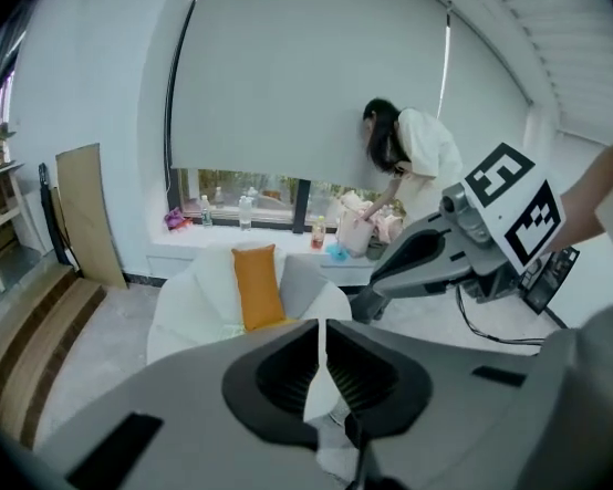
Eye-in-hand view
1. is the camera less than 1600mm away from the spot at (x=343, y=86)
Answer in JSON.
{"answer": true}
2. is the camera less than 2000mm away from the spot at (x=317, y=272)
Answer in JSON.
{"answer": true}
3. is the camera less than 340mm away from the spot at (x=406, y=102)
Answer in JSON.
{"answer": false}
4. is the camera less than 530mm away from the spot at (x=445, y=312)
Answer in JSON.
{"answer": false}
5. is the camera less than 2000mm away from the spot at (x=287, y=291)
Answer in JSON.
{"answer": true}
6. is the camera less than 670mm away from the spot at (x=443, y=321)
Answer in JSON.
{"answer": false}
